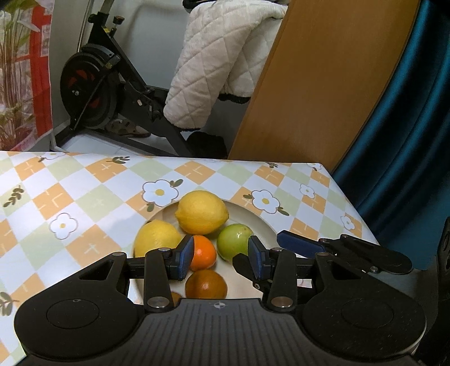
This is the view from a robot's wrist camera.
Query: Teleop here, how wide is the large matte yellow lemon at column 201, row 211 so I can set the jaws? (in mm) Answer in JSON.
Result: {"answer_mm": 60}
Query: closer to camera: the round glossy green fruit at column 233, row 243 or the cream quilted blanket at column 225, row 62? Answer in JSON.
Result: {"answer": "round glossy green fruit"}
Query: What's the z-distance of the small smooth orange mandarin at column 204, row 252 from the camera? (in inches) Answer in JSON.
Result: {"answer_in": 8.8}
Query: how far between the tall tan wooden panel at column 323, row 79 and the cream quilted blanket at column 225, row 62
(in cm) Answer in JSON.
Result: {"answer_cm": 29.5}
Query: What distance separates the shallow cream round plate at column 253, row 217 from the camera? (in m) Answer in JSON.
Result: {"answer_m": 0.300}
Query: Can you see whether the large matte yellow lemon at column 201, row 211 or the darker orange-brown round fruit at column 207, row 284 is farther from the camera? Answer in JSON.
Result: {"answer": "large matte yellow lemon"}
